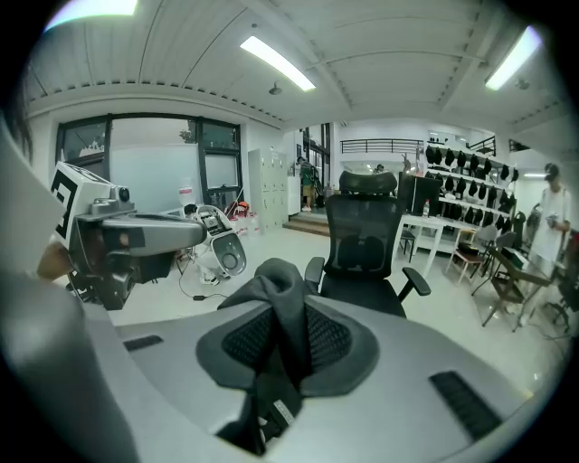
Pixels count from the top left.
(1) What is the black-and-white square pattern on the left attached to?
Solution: It is on the side of a white, boxy part of a grey device.
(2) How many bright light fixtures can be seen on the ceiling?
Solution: Three bright light fixtures can be seen on the ceiling.
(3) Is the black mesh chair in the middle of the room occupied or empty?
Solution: The black mesh chair is empty.
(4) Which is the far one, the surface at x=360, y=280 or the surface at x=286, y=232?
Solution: surface at x=286, y=232
